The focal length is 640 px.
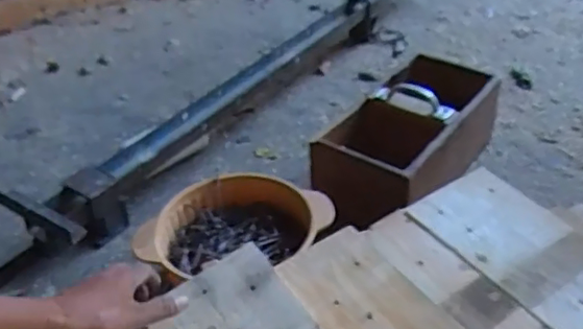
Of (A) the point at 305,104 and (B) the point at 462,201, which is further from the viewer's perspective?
(A) the point at 305,104

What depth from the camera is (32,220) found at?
3.014ft

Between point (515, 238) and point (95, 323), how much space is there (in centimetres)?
45.0

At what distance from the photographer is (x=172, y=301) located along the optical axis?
615 millimetres

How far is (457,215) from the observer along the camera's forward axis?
746 millimetres

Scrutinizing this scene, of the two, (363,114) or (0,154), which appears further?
(0,154)

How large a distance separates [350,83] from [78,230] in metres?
0.72

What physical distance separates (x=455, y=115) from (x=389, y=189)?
0.670 feet

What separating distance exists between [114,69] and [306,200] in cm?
81.4

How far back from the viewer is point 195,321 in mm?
640

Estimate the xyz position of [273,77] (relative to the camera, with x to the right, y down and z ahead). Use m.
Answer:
(-0.035, -0.178, 1.308)

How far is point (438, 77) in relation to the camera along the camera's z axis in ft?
3.45

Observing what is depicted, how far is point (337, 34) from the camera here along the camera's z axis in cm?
145.9

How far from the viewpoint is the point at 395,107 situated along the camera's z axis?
3.364 ft

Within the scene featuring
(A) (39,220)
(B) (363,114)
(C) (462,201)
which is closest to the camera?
(C) (462,201)

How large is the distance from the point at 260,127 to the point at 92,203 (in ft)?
1.30

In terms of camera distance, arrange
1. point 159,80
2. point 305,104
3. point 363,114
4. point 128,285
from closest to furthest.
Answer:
point 128,285, point 363,114, point 305,104, point 159,80

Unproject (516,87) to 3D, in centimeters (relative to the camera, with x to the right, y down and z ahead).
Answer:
(48.4, -16.6, 133.8)

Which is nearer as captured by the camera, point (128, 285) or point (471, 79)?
point (128, 285)

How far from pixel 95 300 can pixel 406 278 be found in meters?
0.32

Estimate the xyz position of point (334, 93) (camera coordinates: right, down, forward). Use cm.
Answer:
(9.2, -15.1, 135.0)

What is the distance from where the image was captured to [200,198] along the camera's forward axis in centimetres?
95.3

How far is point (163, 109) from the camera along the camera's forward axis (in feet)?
4.33
